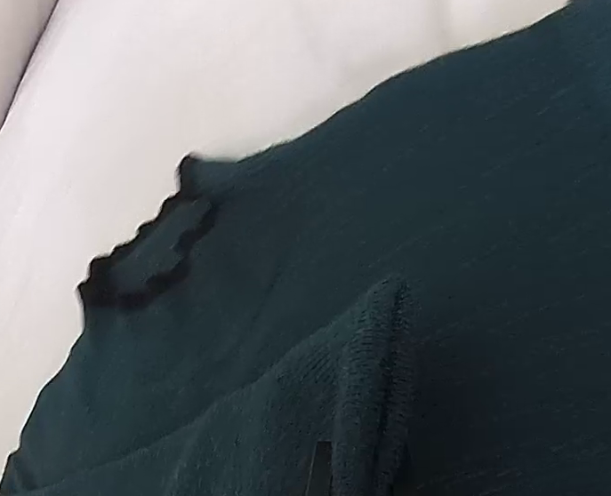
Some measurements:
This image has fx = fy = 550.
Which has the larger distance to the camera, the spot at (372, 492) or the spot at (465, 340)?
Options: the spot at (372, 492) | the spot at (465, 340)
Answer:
the spot at (465, 340)
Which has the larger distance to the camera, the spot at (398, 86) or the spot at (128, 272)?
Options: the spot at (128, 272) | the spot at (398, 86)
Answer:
the spot at (128, 272)
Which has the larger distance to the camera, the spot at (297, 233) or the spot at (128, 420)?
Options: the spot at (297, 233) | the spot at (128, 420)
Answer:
the spot at (128, 420)
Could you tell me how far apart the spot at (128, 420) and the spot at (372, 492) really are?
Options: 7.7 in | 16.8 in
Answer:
7.7 in
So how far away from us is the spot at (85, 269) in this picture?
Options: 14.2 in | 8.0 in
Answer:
14.2 in
